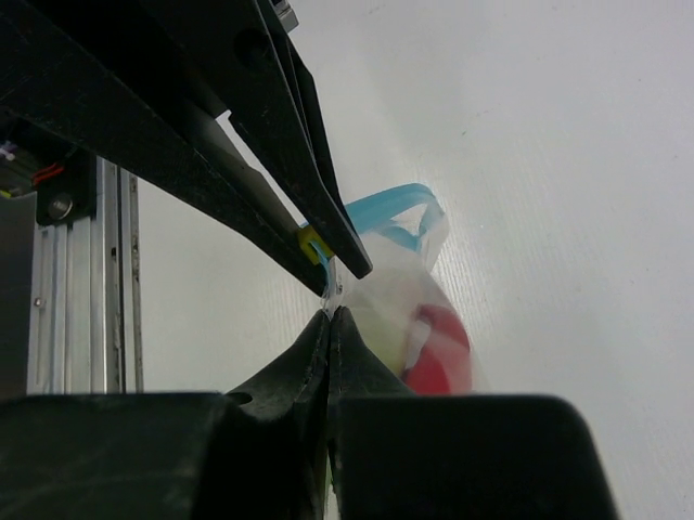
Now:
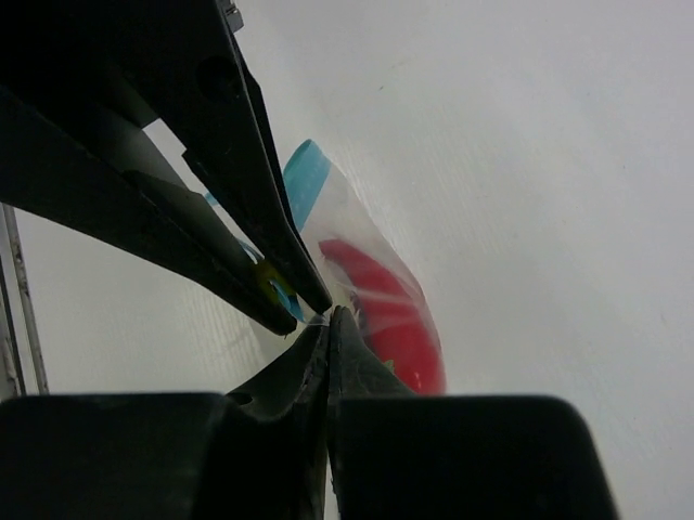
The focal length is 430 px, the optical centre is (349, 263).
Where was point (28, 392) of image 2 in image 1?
[127, 362]
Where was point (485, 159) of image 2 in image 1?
[557, 211]
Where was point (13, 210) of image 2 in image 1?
[137, 208]
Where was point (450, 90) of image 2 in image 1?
[531, 141]
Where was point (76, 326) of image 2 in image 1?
[170, 313]
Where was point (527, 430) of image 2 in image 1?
on the gripper
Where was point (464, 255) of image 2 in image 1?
[523, 301]
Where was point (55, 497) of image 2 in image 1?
on the gripper
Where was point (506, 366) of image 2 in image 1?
hidden
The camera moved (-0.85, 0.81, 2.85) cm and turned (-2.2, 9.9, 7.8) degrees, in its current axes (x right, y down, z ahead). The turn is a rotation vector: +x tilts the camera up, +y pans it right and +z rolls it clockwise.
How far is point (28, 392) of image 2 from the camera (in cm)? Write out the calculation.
In image 1: (127, 362)
Lens distortion: small
Corrected for the turn = (127, 362) rotated by (2.2, -9.9, -7.8) degrees = (43, 392)
Disparity in x = 43 - 28 = 15 px
Pixels from centre = 43 - 349 = -306 px
Depth = (focal length × move right - pixels from centre × move ahead) / disparity = (430 × (-0.85) - (-306) × 2.85) / 15 = (-365.5 - (-872.1)) / 15 = 506.6 / 15 = 33.8 cm
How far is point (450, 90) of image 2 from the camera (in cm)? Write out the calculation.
In image 1: (531, 141)
Lens distortion: small
Corrected for the turn = (531, 141) rotated by (2.2, -9.9, -7.8) degrees = (432, 112)
Disparity in y = 112 - 90 = 22 px
Pixels from centre = 112 - 263 = -151 px
Depth = (focal length × move down - pixels from centre × move ahead) / disparity = (430 × 0.81 - (-151) × 2.85) / 22 = (348.3 - (-430.35)) / 22 = 778.65 / 22 = 35.4 cm
